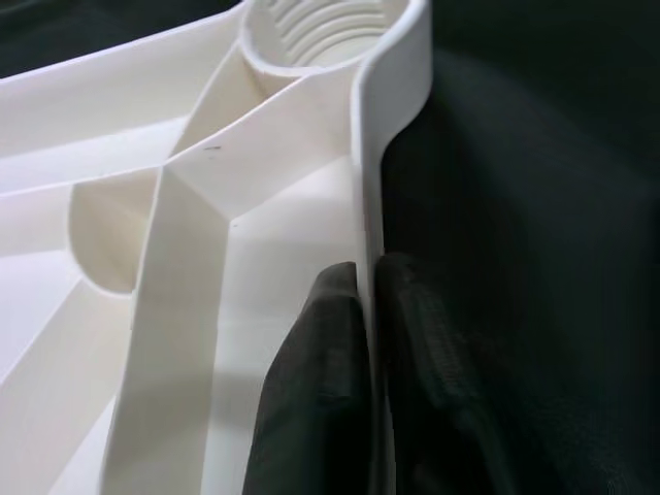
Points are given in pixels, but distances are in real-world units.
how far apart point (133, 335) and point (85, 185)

5.6 centimetres

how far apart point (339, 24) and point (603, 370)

13.4 centimetres

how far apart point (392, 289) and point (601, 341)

6.8 centimetres

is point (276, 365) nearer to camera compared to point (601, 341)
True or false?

True

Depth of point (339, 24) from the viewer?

14.6 centimetres

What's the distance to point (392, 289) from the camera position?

7.5 centimetres

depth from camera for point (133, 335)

10.4 centimetres

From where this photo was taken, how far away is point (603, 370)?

10.4 centimetres

